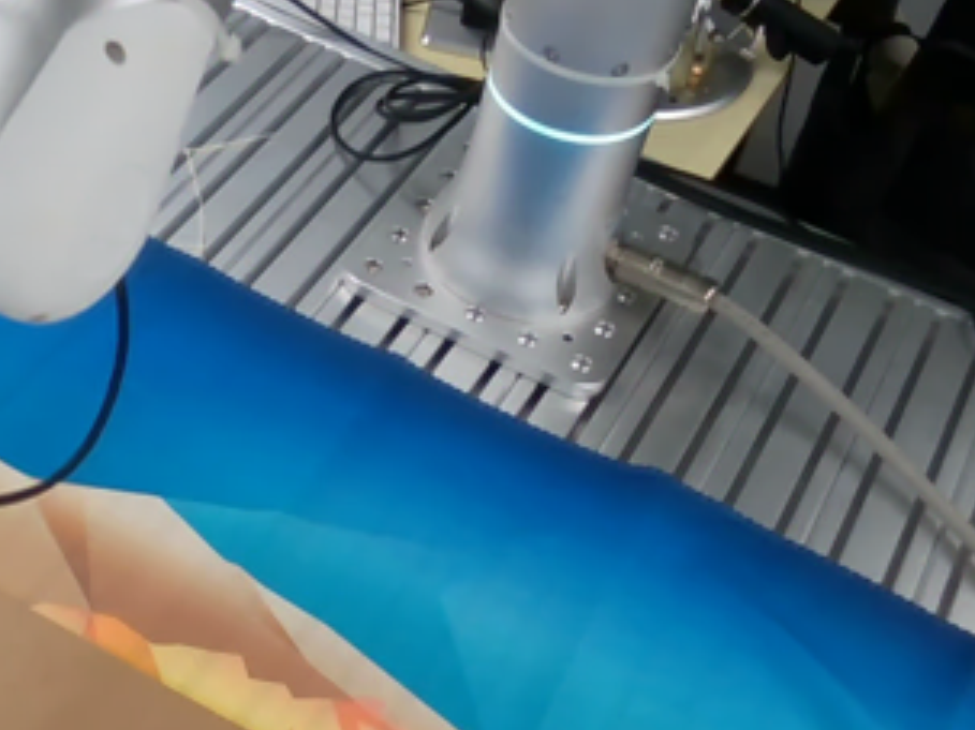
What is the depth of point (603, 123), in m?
1.007
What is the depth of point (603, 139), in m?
1.018
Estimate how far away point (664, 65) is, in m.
0.990
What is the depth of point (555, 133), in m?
1.017
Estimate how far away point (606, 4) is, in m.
0.937
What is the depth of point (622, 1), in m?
0.934
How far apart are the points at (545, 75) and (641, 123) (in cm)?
8.4
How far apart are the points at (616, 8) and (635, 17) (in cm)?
1.5
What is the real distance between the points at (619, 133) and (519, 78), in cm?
8.0
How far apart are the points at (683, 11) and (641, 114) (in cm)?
7.7
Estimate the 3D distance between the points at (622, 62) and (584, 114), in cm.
4.5
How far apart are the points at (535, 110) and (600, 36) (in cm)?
7.4
